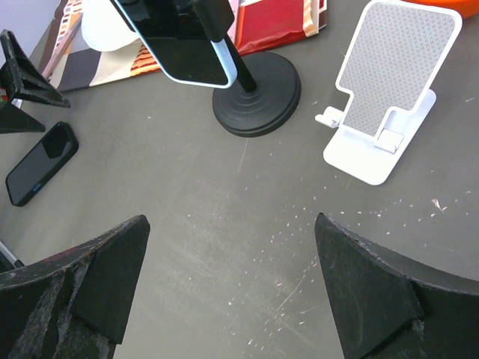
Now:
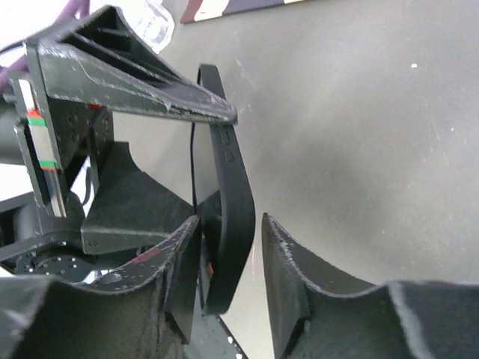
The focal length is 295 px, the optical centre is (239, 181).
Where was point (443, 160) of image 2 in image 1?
[160, 163]
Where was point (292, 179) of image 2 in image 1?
[94, 190]
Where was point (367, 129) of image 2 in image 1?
[130, 153]
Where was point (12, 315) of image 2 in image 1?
on the gripper
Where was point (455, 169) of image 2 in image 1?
[164, 166]
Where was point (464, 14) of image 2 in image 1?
[166, 92]
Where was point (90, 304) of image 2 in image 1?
on the gripper
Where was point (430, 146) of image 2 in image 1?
[155, 157]
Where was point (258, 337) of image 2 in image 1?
hidden
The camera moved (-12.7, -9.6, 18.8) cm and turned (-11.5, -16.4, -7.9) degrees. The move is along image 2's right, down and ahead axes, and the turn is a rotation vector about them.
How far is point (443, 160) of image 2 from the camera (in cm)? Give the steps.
Match in image 1: (160, 163)
Lens distortion: small
Corrected for the turn = (160, 163) rotated by (11.5, 16.4, 7.9) degrees = (252, 98)
Disparity in x = 252 − 443 = -191 px
Pixels from centre = 252 − 239 = 13 px
Depth = (focal length × move right − pixels from centre × move ahead) ÷ disparity = (295 × (-12.7) − 13 × 18.8) ÷ (-191) = (-3746.5 − 244.4) ÷ (-191) = -3990.9 ÷ (-191) = 20.9 cm
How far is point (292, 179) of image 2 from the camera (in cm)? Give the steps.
Match in image 1: (94, 190)
Lens distortion: small
Corrected for the turn = (94, 190) rotated by (11.5, 16.4, 7.9) degrees = (191, 119)
Disparity in x = 191 − 292 = -101 px
Pixels from centre = 191 − 239 = -48 px
Depth = (focal length × move right − pixels from centre × move ahead) ÷ disparity = (295 × (-12.7) − (-48) × 18.8) ÷ (-101) = (-3746.5 − (-902.4)) ÷ (-101) = -2844.1 ÷ (-101) = 28.2 cm
